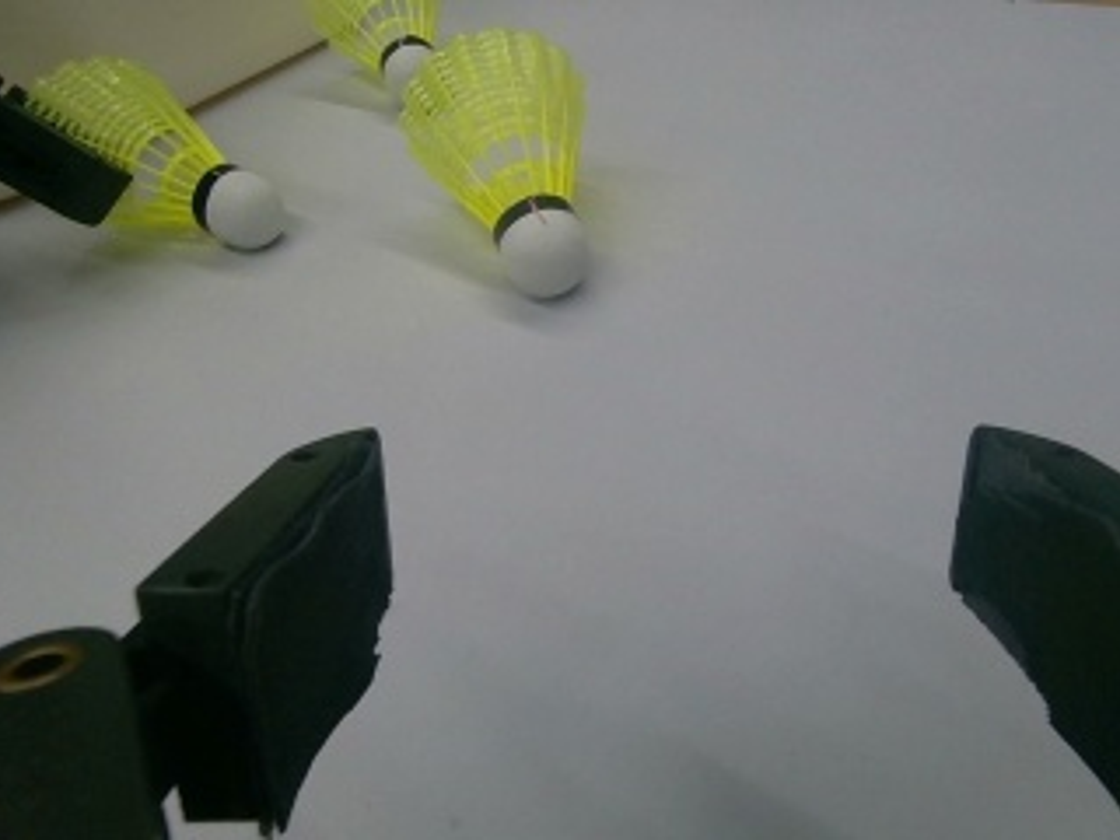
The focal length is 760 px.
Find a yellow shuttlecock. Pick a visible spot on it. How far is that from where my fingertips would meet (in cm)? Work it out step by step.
Where the fingertips would meet: pixel (668, 464), depth: about 11.2 cm
Yellow shuttlecock: pixel (110, 106), depth: about 26.1 cm
Forward = object depth - fingertip depth = 26.1 - 11.2 = 14.9 cm
Right of the fingertips: about -18.1 cm
Down from the fingertips: about -11.5 cm
Straight-line distance = sqrt(forward^2 + right^2 + down^2) = sqrt(14.9^2 + (-18.1)^2 + (-11.5)^2) = 26.1 cm
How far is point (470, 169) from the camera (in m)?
0.236
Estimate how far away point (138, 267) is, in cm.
27.9
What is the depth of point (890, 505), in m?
0.172
